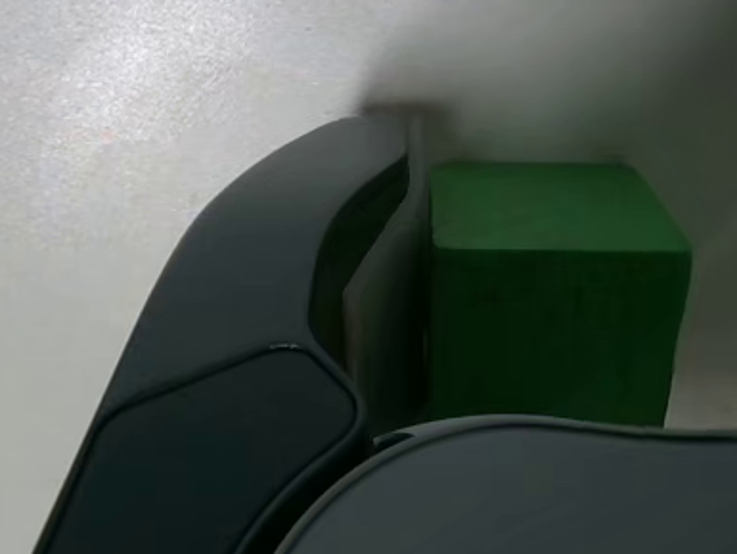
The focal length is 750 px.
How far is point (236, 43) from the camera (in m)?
0.132
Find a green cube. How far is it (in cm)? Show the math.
Position in the image: (552, 284)
Edge pixels: (431, 289), (686, 297)
Apparent size = √((686 - 431)² + (297 - 289)²) = 255 px
Actual size ≈ 3.5 cm
Distance from the camera = focal length · actual size / apparent size = 750 · 3.5 / 255 = 10.3 cm
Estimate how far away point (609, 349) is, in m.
0.107
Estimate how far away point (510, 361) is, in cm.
10.8
